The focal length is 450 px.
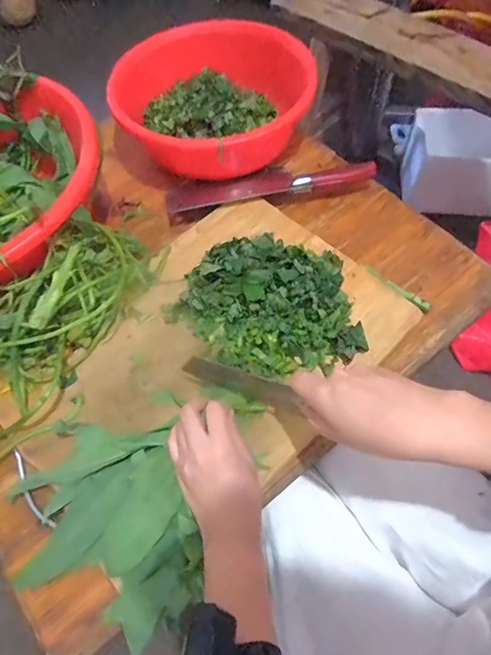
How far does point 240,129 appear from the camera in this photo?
0.68m

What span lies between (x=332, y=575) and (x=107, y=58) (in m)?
2.74

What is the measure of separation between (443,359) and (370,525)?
2.387 feet

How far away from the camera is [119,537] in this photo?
42.7cm

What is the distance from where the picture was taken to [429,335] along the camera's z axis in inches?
21.60

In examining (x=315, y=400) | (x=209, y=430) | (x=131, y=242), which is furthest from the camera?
(x=131, y=242)

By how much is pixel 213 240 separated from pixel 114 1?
227.1cm

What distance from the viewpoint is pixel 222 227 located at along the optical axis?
0.63m

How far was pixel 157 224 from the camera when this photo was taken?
66.5 cm

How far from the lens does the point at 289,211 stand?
0.67m

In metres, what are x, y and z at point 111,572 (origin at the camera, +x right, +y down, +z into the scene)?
(-0.123, 0.226, 0.413)

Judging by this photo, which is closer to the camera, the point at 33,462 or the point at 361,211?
the point at 33,462

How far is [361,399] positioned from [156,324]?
0.983 feet

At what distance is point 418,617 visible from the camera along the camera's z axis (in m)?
0.42

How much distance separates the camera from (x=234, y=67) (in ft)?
2.60

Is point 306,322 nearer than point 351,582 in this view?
No

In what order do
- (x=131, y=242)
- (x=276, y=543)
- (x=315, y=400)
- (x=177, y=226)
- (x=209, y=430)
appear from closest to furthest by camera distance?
1. (x=315, y=400)
2. (x=209, y=430)
3. (x=276, y=543)
4. (x=131, y=242)
5. (x=177, y=226)

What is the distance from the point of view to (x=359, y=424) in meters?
0.34

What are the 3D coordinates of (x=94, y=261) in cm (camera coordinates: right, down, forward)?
(-18.6, -8.1, 55.3)

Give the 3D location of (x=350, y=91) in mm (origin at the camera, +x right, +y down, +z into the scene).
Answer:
(315, -709, 1353)

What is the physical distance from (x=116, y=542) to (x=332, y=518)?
0.23 meters

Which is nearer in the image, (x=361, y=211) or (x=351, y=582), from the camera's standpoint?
(x=351, y=582)

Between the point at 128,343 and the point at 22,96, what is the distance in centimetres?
42.5
